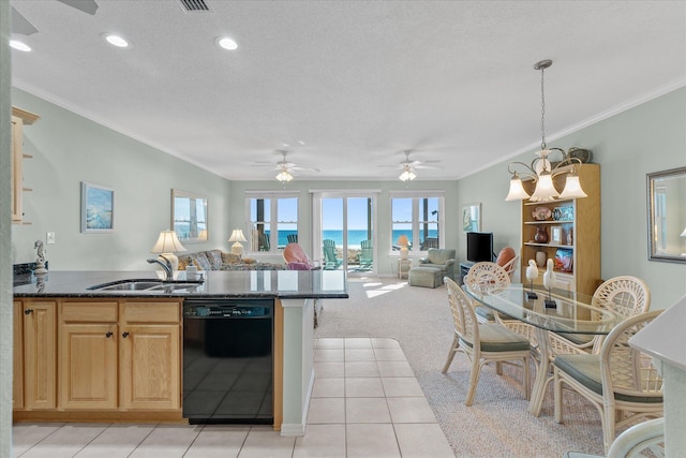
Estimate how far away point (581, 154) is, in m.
3.86
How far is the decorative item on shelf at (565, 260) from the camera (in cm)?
414.5
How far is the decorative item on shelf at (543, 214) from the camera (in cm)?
463.3
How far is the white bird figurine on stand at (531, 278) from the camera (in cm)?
290.6
